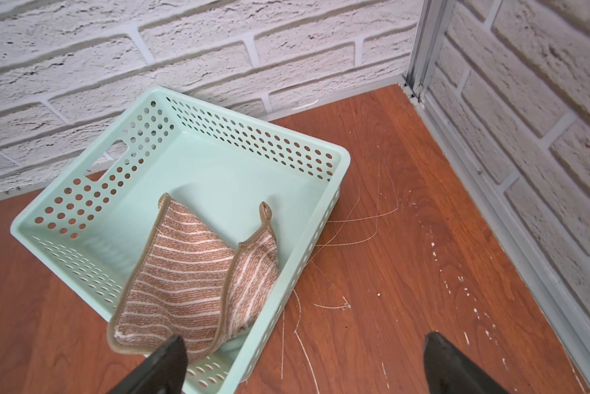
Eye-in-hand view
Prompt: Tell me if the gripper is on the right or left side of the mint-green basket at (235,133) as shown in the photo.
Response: right

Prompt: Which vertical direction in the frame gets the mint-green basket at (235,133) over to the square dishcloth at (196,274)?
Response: down

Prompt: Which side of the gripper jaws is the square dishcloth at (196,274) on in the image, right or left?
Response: left

